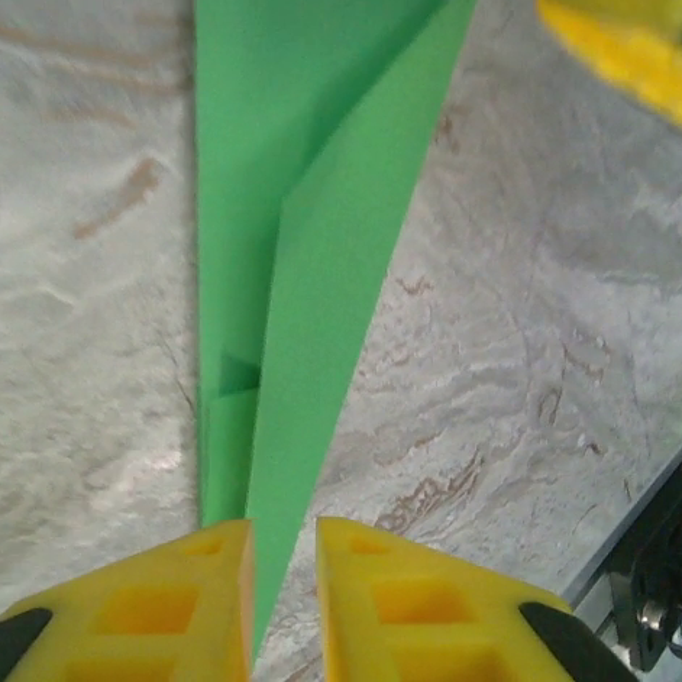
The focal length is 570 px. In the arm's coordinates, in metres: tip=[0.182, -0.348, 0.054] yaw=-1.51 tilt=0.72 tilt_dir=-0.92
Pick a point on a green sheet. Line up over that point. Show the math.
Green sheet: pixel (322, 81)
Spot straight below the gripper: (172, 482)
Gap right in the picture ≈ 0.038 m
Gap up in the picture ≈ 0.093 m
Picture right, in the arm's axes = (cos(yaw), sin(yaw)) = (cos(-1.51), sin(-1.51)) = (0.061, -0.998)
Picture up, in the arm's axes = (-sin(yaw), cos(yaw)) = (0.998, 0.061)
Move = gap right × picture right + gap up × picture up = 0.038 × (0.061, -0.998) + 0.093 × (0.998, 0.061) = (0.095, -0.032) m
New position = tip + move = (0.182, -0.348) + (0.095, -0.032) = (0.277, -0.380) m
Length of the move = √(0.095² + (-0.032)²) = 0.100 m
Lined up already (within 0.02 m)? 0.100 ≥ 0.02, so no
